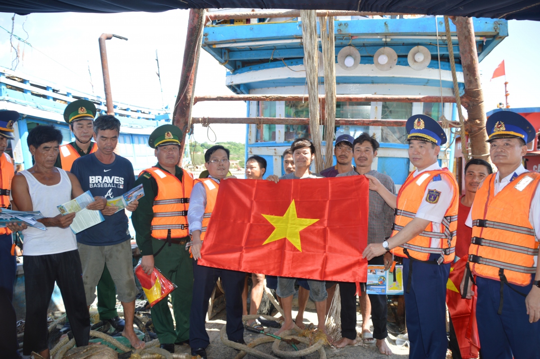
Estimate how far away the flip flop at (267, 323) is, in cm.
440.6
